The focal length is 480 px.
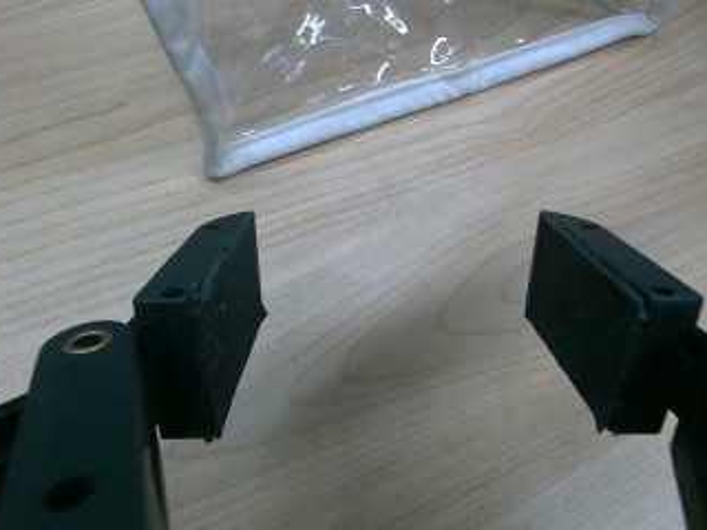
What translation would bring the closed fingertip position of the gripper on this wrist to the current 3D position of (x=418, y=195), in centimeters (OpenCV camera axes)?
(1.3, -1.8, 5.0)

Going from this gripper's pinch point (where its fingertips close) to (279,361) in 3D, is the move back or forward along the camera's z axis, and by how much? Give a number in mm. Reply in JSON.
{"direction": "forward", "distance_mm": 20}

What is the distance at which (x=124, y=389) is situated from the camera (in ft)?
0.207

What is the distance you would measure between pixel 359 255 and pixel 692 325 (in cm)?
9.0

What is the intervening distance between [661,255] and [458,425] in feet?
0.286

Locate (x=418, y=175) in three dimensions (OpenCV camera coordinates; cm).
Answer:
(2.2, -3.0, 16.2)

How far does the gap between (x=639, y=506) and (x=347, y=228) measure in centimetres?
10.5

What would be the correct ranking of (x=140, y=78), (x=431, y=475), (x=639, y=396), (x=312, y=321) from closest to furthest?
(x=639, y=396) < (x=431, y=475) < (x=312, y=321) < (x=140, y=78)

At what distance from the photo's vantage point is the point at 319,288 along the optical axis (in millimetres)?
139

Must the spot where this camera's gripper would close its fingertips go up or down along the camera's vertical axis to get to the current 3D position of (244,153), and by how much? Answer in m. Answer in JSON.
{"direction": "up", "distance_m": 0.033}

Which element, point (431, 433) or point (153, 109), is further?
point (153, 109)

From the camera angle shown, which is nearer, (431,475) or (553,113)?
(431,475)

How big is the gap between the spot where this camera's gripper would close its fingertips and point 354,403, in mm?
43

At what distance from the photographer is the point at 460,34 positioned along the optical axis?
20.5 cm

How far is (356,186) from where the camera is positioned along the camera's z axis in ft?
0.523

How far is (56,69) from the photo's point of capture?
7.38 inches

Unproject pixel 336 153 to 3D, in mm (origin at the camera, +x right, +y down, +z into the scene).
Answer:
(-6, -39, 167)

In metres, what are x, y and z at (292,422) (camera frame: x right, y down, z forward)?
(-0.015, 0.039, 0.119)

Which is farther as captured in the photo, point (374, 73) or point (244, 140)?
point (374, 73)

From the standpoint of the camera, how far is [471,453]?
116 millimetres

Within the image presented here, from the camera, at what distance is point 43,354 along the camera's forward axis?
7.0 cm

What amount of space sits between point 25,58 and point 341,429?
18.9 centimetres

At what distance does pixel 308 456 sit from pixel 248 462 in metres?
0.014

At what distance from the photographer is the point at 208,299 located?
7.8 cm

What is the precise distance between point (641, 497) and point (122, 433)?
0.378 feet

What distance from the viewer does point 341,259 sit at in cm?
14.4

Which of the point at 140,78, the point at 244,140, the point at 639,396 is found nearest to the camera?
the point at 639,396
